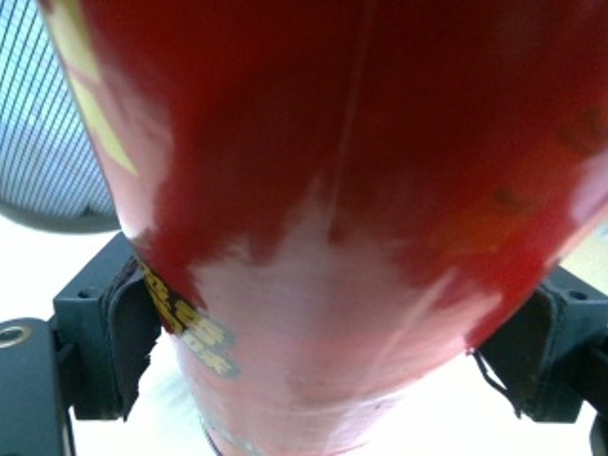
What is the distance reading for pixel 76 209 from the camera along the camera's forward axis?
23.5cm

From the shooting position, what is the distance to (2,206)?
240 mm

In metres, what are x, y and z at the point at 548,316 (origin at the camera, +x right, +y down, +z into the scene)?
(0.043, 0.016, 0.076)

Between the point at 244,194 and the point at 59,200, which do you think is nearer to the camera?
the point at 244,194

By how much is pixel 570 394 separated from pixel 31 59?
22.2 centimetres

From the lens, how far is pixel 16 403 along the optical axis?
5.0cm

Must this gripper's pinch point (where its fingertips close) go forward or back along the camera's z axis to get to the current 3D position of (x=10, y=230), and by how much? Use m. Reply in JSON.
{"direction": "forward", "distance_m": 0.134}

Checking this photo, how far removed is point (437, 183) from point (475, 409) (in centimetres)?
20.8

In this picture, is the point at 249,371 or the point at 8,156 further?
the point at 8,156

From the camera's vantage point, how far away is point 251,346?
6.3cm

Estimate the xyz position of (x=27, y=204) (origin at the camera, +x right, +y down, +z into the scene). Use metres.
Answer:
(-0.165, -0.014, 0.233)

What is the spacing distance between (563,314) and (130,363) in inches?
3.10

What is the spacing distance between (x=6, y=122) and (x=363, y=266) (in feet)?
0.722

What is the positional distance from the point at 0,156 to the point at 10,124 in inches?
0.97

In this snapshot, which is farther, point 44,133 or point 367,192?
point 44,133

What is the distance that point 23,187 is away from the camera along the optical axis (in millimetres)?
222

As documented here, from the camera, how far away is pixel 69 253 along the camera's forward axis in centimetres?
24.1

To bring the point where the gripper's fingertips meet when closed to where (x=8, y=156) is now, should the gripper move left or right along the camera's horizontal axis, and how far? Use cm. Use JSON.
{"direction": "left", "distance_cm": 15.8}

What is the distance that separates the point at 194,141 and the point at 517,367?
0.255 feet

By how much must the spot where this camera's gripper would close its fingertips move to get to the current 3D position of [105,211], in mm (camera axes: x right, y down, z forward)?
(-121, -17, 127)

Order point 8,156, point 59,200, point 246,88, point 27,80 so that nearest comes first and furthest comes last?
point 246,88
point 27,80
point 8,156
point 59,200

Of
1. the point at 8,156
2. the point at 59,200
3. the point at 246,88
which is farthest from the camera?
the point at 59,200

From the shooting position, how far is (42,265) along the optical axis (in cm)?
23.5

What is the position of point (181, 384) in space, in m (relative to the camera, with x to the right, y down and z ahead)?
(-0.062, 0.079, 0.202)

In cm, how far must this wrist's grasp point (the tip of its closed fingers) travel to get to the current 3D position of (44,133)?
16.7

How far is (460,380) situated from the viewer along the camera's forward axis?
0.218 metres

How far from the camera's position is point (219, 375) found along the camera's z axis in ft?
0.247
